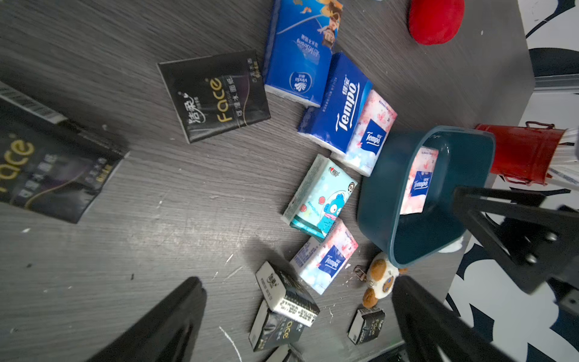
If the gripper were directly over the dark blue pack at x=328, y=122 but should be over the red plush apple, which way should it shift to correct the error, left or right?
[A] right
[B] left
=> [A] right
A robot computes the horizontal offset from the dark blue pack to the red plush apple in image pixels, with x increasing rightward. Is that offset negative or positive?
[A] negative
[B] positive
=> [B] positive
